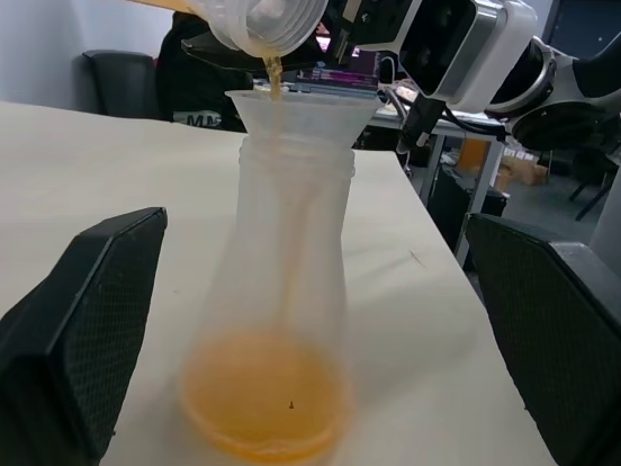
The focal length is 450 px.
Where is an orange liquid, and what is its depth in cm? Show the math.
Pixel: (290, 412)
Edge pixels: (182, 401), (346, 391)
Size in pixels = √((346 - 182)² + (401 - 391)²) = 164 px
Physical size ≈ 7.8 cm
Distance from the camera = focal length · physical size / size in pixels = 450 · 7.8 / 164 = 21.4 cm
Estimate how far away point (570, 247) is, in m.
0.07
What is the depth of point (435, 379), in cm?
23.4
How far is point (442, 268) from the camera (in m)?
0.36
